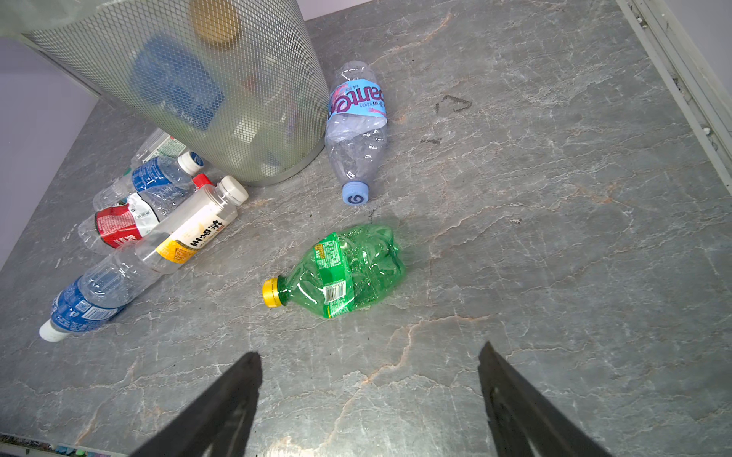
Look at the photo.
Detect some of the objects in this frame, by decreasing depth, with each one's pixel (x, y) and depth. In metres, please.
- clear plastic bottle: [161, 170], 0.389 m
- clear plastic bottle: [108, 229], 0.346 m
- clear plastic bottle: [106, 289], 0.333 m
- clear plastic bottle: [356, 140], 0.331 m
- green plastic bottle: [354, 268], 0.272 m
- mesh trash bin: [241, 83], 0.261 m

